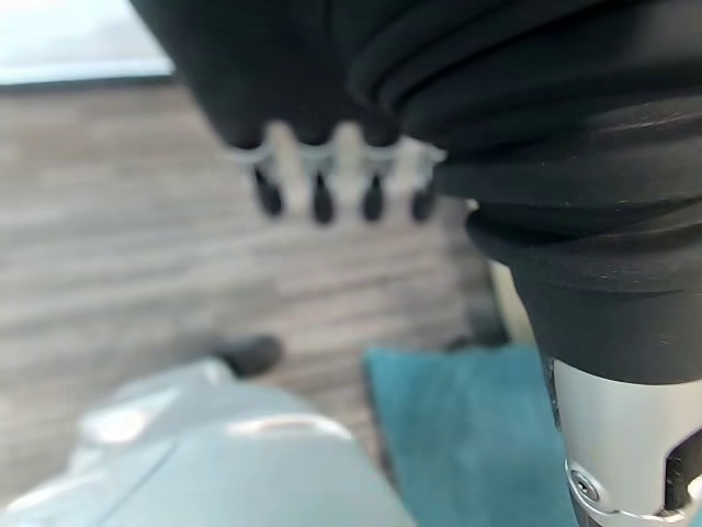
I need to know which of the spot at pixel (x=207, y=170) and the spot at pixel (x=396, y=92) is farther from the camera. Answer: the spot at pixel (x=207, y=170)
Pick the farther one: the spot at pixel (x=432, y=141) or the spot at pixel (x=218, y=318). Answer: the spot at pixel (x=218, y=318)
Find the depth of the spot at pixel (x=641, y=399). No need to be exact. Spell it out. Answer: eight centimetres
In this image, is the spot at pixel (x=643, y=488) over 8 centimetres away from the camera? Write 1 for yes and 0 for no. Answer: 1
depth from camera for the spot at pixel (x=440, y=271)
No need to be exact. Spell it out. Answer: sixty-four centimetres
